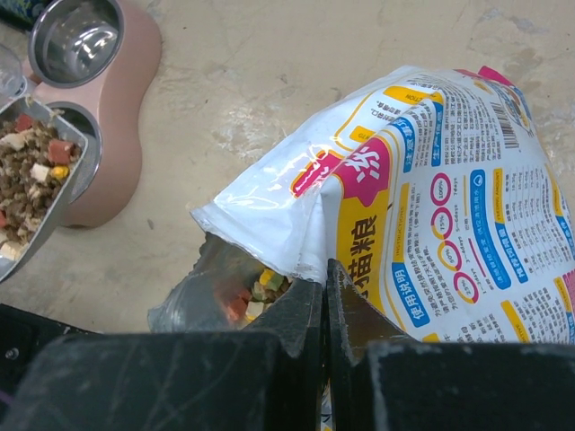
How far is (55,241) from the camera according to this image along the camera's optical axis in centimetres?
53.0

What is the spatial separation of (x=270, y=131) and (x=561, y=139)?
0.314 metres

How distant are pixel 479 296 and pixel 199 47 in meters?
0.466

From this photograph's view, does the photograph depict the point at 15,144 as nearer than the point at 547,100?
Yes

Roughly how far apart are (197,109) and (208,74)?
4.7cm

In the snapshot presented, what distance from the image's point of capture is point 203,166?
485 millimetres

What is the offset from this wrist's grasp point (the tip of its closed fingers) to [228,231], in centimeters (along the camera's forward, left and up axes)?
(1.3, 3.7, 2.2)

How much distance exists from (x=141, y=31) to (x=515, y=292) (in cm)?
51.4

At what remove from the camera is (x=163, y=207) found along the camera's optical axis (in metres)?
0.492

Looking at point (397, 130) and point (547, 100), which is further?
point (547, 100)

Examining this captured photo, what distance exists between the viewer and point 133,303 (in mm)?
481

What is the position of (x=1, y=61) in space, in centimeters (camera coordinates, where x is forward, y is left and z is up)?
(48.2, 32.6, 17.6)

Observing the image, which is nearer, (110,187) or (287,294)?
(287,294)

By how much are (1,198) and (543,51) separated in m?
0.513

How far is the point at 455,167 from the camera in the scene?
0.213 m

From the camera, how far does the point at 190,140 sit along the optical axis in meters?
0.497

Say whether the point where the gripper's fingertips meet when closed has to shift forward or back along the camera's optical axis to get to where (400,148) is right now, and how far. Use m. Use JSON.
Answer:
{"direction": "forward", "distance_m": 0.034}

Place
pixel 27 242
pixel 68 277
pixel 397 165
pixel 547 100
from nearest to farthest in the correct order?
1. pixel 397 165
2. pixel 27 242
3. pixel 547 100
4. pixel 68 277

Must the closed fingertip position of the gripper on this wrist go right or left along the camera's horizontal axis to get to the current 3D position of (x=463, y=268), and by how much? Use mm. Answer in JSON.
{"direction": "right", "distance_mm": 81}

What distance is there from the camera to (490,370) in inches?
1.19

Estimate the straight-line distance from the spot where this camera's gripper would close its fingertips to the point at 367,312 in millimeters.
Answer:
56

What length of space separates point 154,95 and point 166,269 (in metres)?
0.227

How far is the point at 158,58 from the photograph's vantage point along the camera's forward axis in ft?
1.746

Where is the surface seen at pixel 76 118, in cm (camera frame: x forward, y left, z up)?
(50.5, 25.6, 11.8)

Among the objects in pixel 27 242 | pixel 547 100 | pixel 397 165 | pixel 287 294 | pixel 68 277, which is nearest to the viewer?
pixel 287 294

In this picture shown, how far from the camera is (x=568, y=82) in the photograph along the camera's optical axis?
14.86 inches

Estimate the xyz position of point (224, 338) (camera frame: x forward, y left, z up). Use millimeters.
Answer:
(34, 5, -11)
